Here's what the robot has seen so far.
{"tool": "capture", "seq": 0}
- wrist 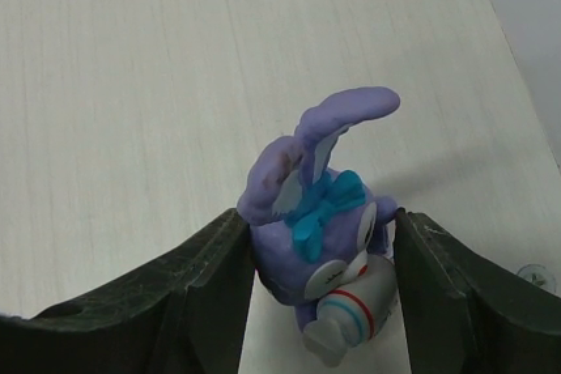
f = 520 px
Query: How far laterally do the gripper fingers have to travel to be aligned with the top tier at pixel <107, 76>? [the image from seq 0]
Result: Left by 8.2 centimeters
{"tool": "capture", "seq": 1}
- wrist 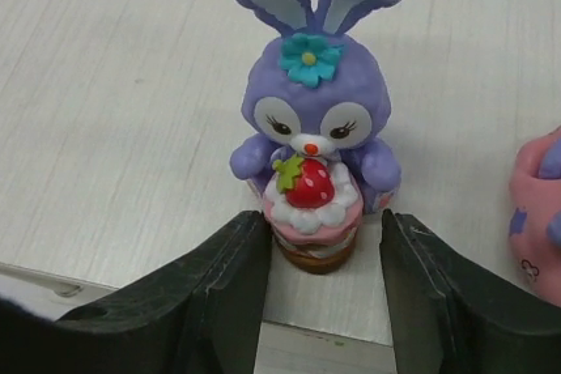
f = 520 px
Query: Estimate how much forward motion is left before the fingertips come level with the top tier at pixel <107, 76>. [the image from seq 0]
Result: ~6.2 centimeters
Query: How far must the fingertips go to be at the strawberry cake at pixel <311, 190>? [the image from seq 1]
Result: ~2.9 centimeters
